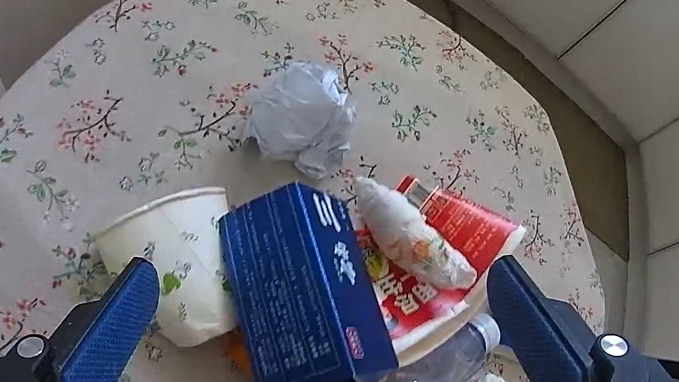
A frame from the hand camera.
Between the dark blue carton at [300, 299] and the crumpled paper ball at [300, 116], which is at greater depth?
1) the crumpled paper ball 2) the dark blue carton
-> 1
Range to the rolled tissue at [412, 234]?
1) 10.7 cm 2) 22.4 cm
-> 2
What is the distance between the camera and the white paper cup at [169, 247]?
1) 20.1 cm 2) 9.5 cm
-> 1
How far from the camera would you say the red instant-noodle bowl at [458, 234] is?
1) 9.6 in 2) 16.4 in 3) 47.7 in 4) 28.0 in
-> 1
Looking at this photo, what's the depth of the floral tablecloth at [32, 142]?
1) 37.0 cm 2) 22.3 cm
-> 2
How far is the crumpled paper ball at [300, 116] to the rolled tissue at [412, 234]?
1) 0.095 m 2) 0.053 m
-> 1
